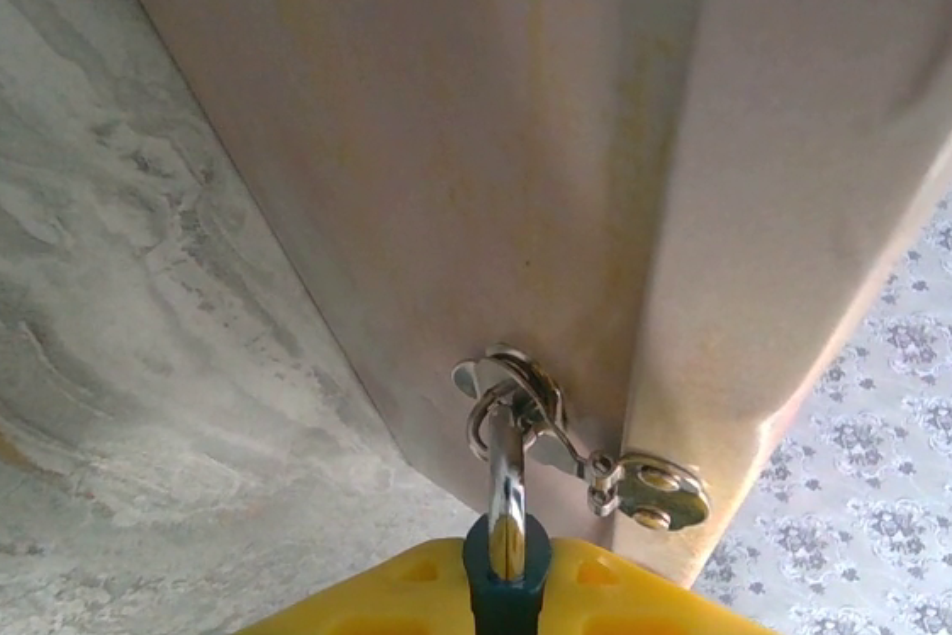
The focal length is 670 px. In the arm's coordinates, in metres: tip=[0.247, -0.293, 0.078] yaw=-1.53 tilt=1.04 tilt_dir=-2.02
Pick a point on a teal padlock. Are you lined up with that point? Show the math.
Teal padlock: at (508, 625)
Spot straight below the gripper: (202, 374)
Gap right in the picture ≈ -0.008 m (measured in the arm's xy plane; from this camera angle, the point appears right of the landing spot)
Gap up in the picture ≈ 0.016 m (measured in the arm's xy plane; from this camera angle, the point appears below the landing spot)
Picture right, in the arm's axes = (cos(yaw), sin(yaw)) = (cos(-1.53), sin(-1.53)) = (0.041, -0.999)
Picture up, in the arm's axes = (-sin(yaw), cos(yaw)) = (0.999, 0.041)
Move = gap right · picture right + gap up · picture up = -0.008 · (0.041, -0.999) + 0.016 · (0.999, 0.041) = (0.016, 0.009) m
Target = tip + move = (0.247, -0.293) + (0.016, 0.009) = (0.263, -0.284) m
Distance to move = √(0.016² + 0.009²) = 0.018 m
Lined up (within 0.02 m)? 0.018 < 0.02, so yes
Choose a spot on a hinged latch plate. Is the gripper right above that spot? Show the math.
Hinged latch plate: at (657, 494)
Spot straight below the gripper: (202, 374)
Gap right in the picture ≈ 0.015 m
Gap up in the picture ≈ 0.017 m (measured in the arm's xy plane; from this camera angle, the point appears below the landing spot)
Picture right, in the arm's axes = (cos(yaw), sin(yaw)) = (cos(-1.53), sin(-1.53)) = (0.041, -0.999)
Picture up, in the arm's axes = (-sin(yaw), cos(yaw)) = (0.999, 0.041)
Move = gap right · picture right + gap up · picture up = 0.015 · (0.041, -0.999) + 0.017 · (0.999, 0.041) = (0.018, -0.014) m
Target = tip + move = (0.247, -0.293) + (0.018, -0.014) = (0.265, -0.307) m
Distance to move = √(0.018² + (-0.014)²) = 0.023 m
Lined up (within 0.02 m)? 0.023 ≥ 0.02, so no
